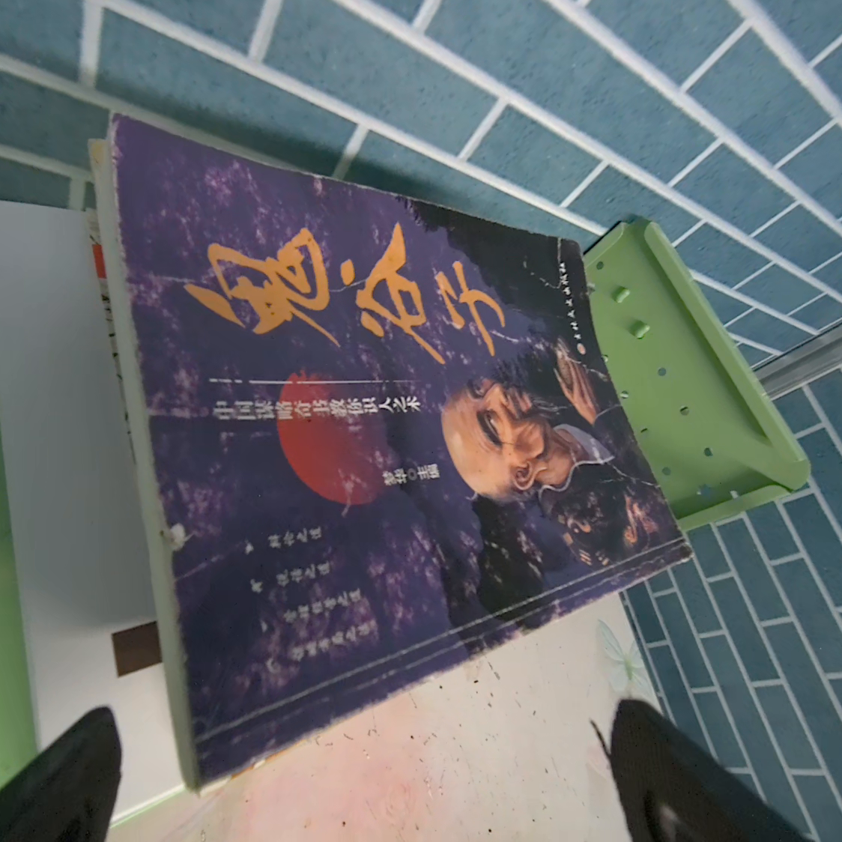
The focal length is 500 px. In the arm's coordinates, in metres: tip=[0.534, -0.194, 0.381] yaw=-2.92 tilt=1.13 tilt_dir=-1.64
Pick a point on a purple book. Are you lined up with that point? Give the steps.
Purple book: pixel (401, 491)
Going straight down, the gripper lands at: (318, 720)
Offset right in the picture ≈ 0.022 m
Offset up in the picture ≈ 0.057 m
Picture right, in the arm's axes = (cos(yaw), sin(yaw)) = (cos(-2.92), sin(-2.92)) = (-0.976, -0.220)
Picture up, in the arm's axes = (-sin(yaw), cos(yaw)) = (0.220, -0.976)
Move = offset right × picture right + offset up × picture up = 0.022 × (-0.976, -0.220) + 0.057 × (0.220, -0.976) = (-0.009, -0.060) m
New position = tip + move = (0.534, -0.194) + (-0.009, -0.060) = (0.525, -0.254) m
Distance to move = √((-0.009)² + (-0.060)²) = 0.061 m
Lined up (within 0.02 m)? 0.061 ≥ 0.02, so no
